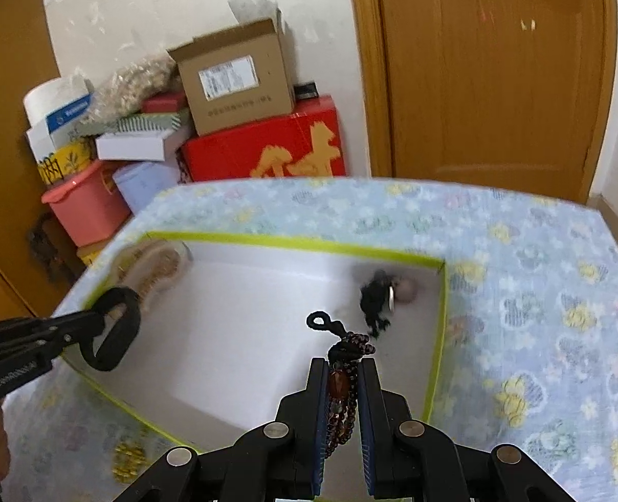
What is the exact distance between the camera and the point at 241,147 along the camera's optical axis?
742mm

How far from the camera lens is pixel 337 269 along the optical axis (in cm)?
22.3

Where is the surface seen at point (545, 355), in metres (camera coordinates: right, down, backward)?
(0.147, 0.062, -0.147)

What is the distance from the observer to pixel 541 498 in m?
0.04

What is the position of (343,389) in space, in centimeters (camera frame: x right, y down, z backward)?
(1.2, 5.1, -10.7)

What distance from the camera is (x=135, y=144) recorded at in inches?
24.86

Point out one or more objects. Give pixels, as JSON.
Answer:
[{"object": "beaded bracelet", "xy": [347, 356]}]

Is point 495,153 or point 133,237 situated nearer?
point 133,237

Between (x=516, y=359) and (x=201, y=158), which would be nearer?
(x=516, y=359)

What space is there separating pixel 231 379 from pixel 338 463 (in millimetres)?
86

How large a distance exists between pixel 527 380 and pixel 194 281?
26.6 cm

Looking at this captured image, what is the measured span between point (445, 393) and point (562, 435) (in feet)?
0.26

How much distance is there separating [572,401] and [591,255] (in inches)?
5.96

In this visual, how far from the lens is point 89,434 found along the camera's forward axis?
164mm

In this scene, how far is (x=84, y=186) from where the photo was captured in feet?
2.15

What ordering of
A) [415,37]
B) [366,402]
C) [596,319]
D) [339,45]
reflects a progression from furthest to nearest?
[339,45]
[415,37]
[596,319]
[366,402]

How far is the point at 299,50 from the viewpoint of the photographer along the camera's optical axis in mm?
734

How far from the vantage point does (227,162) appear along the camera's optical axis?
0.77m
